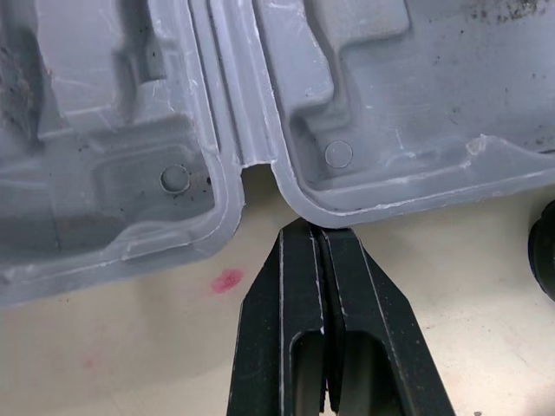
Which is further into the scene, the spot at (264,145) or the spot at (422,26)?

The spot at (422,26)

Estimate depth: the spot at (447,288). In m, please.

0.108 m

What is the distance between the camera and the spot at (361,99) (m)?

0.101 m

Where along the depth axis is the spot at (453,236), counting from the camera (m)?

0.109 m

